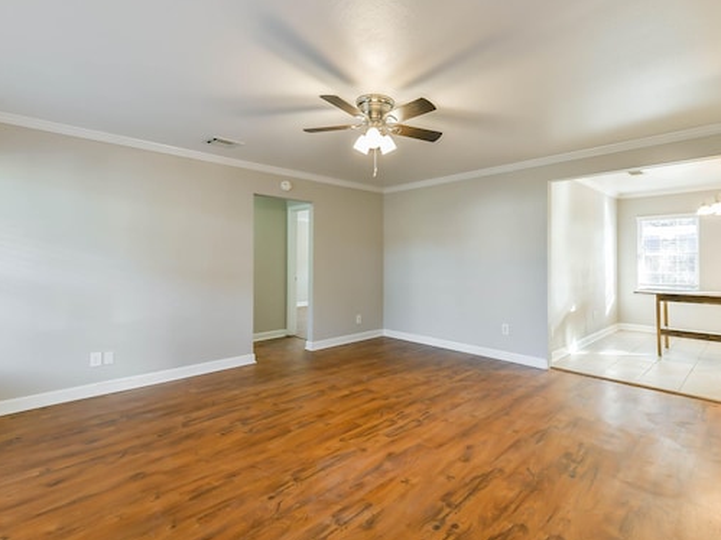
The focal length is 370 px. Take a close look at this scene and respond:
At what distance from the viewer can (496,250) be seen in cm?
471

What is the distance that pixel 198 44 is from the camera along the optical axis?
210 cm

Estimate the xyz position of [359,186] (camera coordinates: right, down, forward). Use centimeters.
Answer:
(0, -132, 580)

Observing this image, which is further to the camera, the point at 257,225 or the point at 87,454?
the point at 257,225

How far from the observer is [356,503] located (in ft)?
6.50

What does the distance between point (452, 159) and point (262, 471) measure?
3677 mm

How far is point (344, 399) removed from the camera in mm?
3464

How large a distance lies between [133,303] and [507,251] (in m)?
4.30

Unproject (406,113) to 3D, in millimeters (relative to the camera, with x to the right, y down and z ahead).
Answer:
(315, -1037, 2397)

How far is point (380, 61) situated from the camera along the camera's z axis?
2.18 m

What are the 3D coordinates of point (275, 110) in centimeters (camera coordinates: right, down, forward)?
(-66, -127, 296)

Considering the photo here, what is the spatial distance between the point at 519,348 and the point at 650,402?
1.47m

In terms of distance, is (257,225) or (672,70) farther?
(257,225)

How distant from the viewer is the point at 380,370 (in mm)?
4324

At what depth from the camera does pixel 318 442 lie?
2.66 metres

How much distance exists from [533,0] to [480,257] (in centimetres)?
353

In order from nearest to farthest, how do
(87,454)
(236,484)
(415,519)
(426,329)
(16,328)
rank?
(415,519)
(236,484)
(87,454)
(16,328)
(426,329)

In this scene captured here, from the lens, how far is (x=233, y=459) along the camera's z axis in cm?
247

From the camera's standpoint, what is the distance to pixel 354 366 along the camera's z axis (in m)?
4.52

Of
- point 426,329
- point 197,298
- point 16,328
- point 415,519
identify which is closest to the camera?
point 415,519

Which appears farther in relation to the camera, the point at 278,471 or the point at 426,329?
the point at 426,329

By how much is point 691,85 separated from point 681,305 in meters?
5.19

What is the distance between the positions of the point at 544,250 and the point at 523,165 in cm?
108
